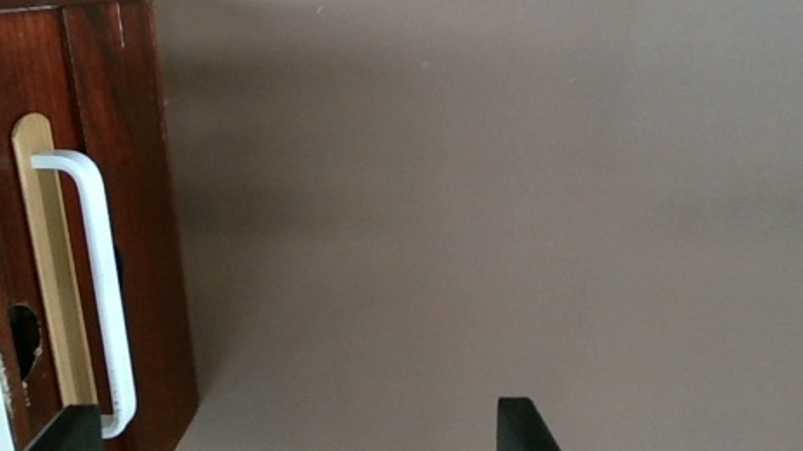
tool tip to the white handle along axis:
19 centimetres
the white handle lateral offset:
left 12 centimetres
